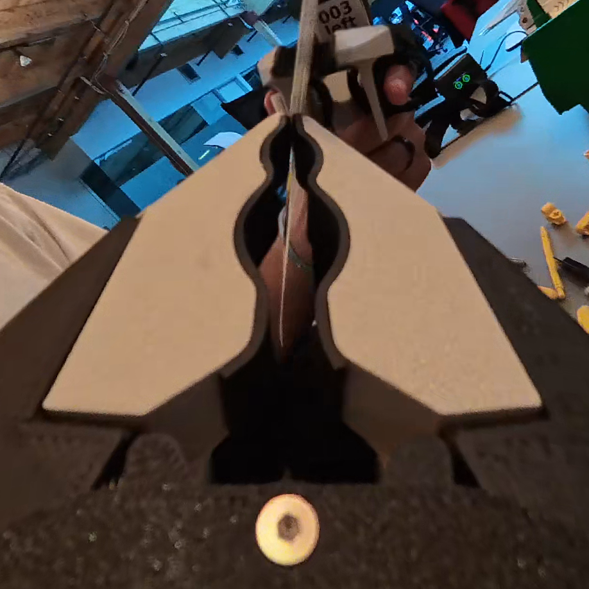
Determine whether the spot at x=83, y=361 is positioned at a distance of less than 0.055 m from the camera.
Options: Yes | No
No
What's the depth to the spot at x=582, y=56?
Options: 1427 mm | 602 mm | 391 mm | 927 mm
391 mm
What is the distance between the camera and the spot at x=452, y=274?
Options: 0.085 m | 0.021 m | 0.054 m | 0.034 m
0.085 m
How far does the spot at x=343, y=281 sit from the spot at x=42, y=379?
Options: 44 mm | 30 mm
44 mm
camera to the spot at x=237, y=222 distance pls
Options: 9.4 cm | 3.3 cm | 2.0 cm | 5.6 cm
9.4 cm
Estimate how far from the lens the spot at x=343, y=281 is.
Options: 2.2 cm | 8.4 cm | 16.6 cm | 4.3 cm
8.4 cm
